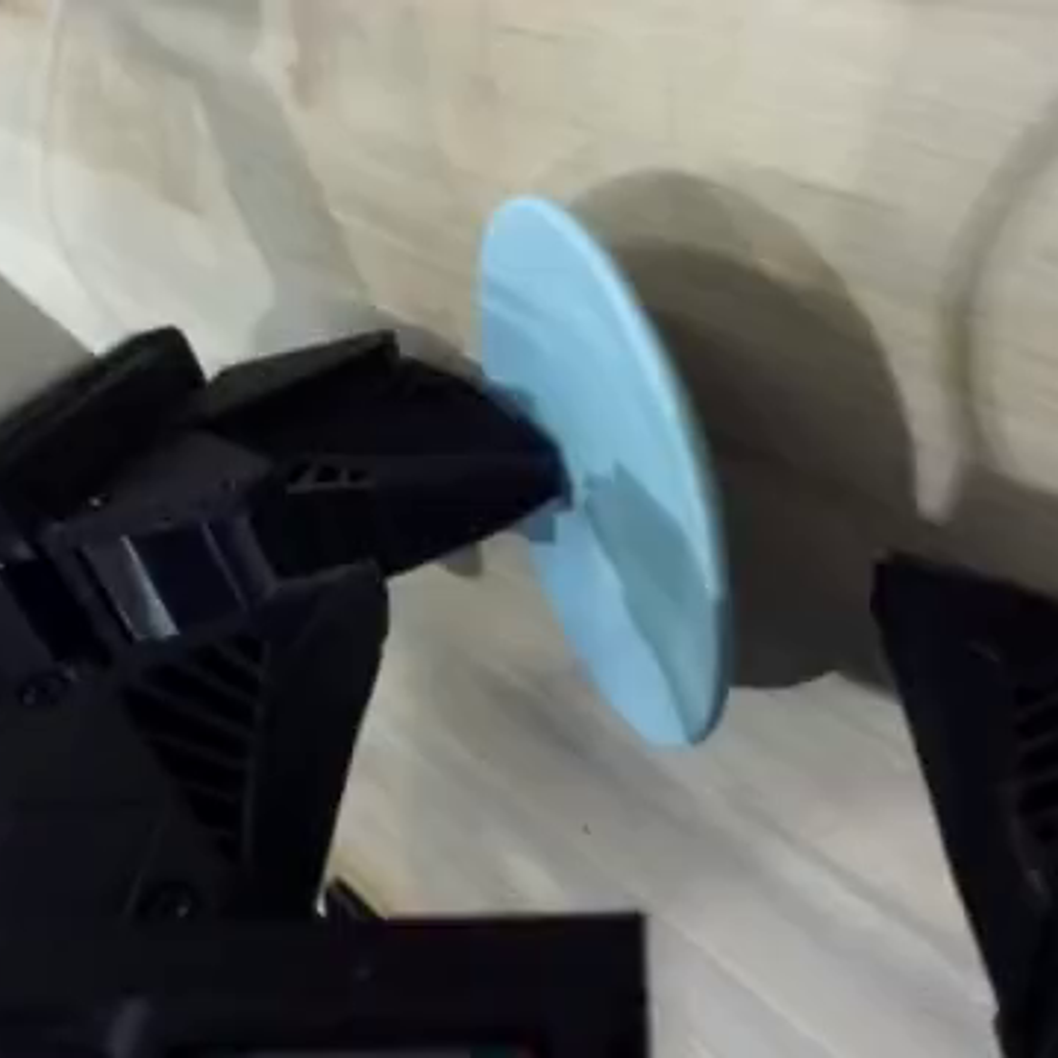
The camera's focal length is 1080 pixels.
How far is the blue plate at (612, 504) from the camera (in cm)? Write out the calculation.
Actual span: about 10.7 cm
Edges: (539, 198), (681, 744)
Span in pixels = sqrt((681 - 539)^2 + (744 - 198)^2) = 564 px
Depth = focal length * actual span / span in pixels = 1080 * 10.7 / 564 = 20.5 cm
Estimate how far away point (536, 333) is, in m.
0.229
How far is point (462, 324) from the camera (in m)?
0.272
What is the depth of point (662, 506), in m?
0.186
